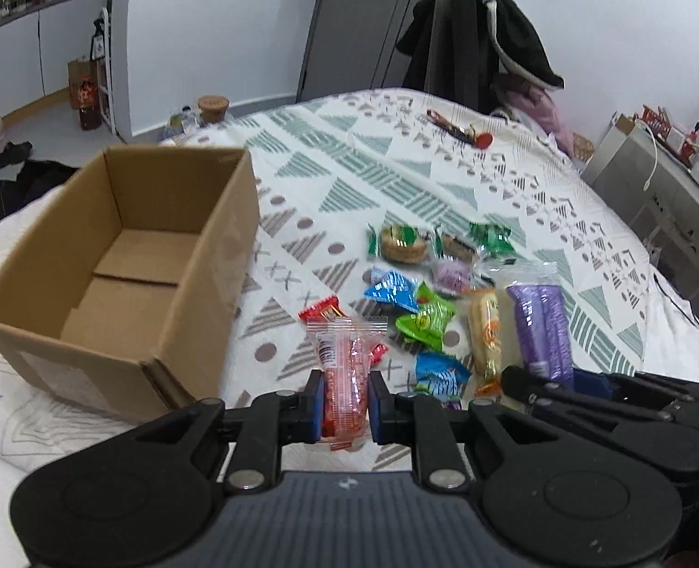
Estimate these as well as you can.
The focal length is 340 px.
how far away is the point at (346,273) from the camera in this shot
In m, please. 0.318
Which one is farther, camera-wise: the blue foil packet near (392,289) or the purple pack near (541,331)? blue foil packet
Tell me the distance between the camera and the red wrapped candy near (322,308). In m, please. 0.273
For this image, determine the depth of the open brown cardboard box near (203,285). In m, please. 0.182
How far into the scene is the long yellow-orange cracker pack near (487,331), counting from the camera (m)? 0.260
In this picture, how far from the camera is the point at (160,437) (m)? 0.074
